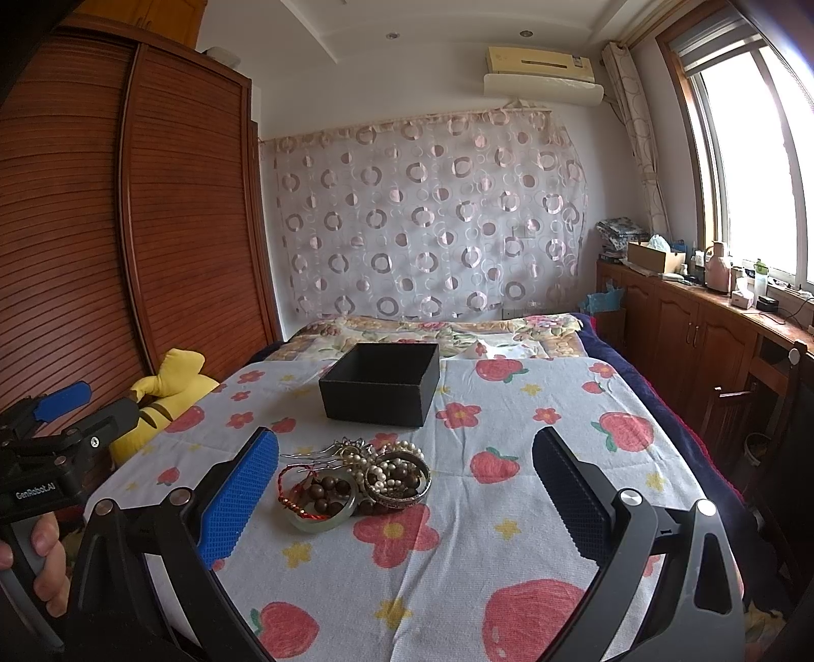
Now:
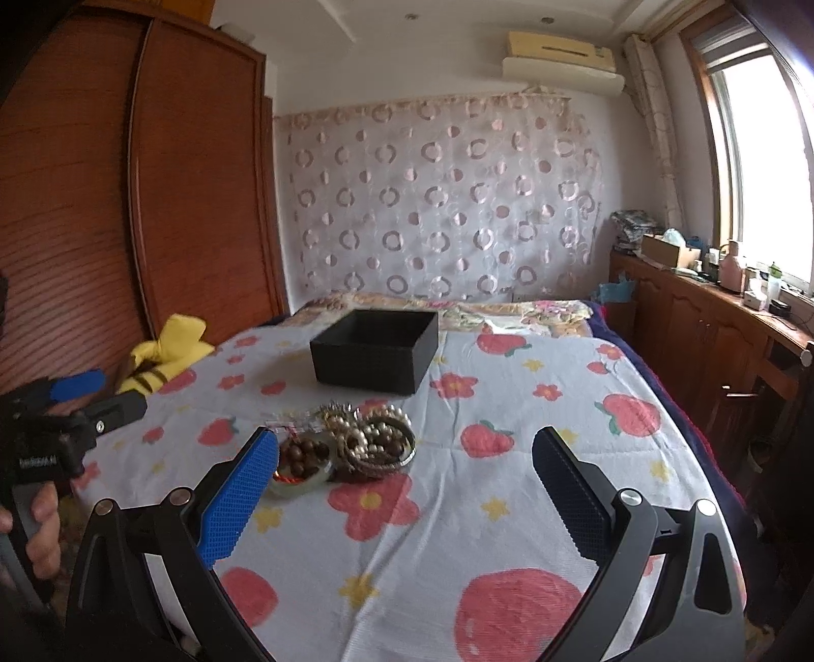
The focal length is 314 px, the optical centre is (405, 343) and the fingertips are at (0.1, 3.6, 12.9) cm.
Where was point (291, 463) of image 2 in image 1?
[315, 500]
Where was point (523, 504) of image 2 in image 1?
[532, 523]
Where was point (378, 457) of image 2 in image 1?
[397, 490]
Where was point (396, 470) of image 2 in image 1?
[415, 501]
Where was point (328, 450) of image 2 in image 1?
[349, 486]
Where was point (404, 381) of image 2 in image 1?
[412, 415]
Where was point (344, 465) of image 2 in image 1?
[366, 500]
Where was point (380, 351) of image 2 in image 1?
[388, 388]
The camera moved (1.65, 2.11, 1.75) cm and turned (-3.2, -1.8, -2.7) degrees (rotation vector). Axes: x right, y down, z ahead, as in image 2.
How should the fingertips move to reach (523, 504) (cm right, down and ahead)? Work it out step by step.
Match in image 1: (532, 523)
Lens distortion: too large to triangulate
Depth by eye ≈ 19.8 cm
Right of the camera ≈ 8.7 cm
Down from the camera ≈ 11.9 cm
Offset = (right, down, depth) - fingertips = (8.7, 11.9, 19.8) - (0.1, 3.6, 12.9) = (8.6, 8.3, 6.9) cm
If I closed now, would that point be between the fingertips? no
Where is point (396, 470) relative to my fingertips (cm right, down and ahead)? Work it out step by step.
Match in image 1: (415, 501)
Lens distortion: small
Without the rotation = (415, 501) rotated by (3.2, 1.8, 2.7) degrees = (418, 480)
Disparity in x = 418 - 396 = 22 px
Pixels from centre = 418 - 405 = 13 px
Depth = (focal length * move right - pixels from centre * move ahead) / disparity = (314 * 1.65 - 13 * 1.75) / 22 = (518.1 - 22.75) / 22 = 495.35 / 22 = 22.5 cm
Right of the camera ≈ -0.7 cm
Down from the camera ≈ 9.7 cm
Offset = (right, down, depth) - fingertips = (-0.7, 9.7, 22.5) - (0.1, 3.6, 12.9) = (-0.8, 6.1, 9.6) cm
If I closed now, would that point be between the fingertips? no
